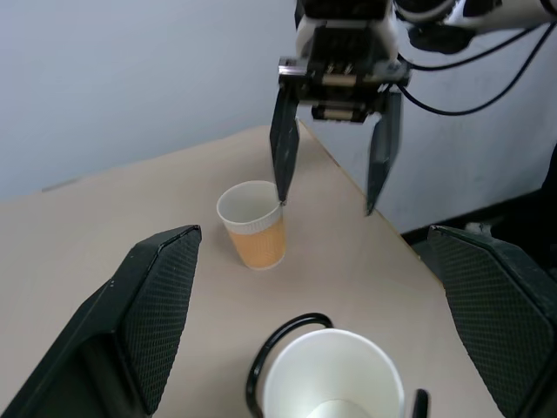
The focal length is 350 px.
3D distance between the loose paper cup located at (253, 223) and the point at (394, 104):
18.1 centimeters
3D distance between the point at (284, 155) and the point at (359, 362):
14.3 centimeters
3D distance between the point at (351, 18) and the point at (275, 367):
20.7 centimeters
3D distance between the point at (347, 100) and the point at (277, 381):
18.0 centimeters
